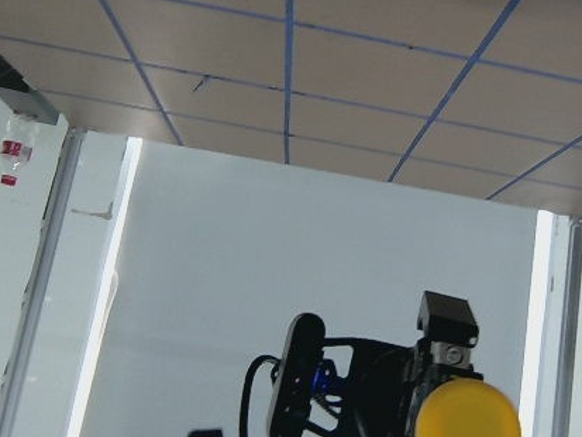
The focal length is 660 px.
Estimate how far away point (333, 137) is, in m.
1.254
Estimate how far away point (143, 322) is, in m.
2.502
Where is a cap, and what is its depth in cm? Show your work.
Position in the image: (474, 412)
Edge pixels: (416, 434), (520, 434)
Span in the image = 520 − 416 = 104 px
Physical span ≈ 3.8 cm
Distance from the camera = focal length × physical span ÷ span in the image = 660 × 3.8 ÷ 104 = 24.1 cm
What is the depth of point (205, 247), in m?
2.575
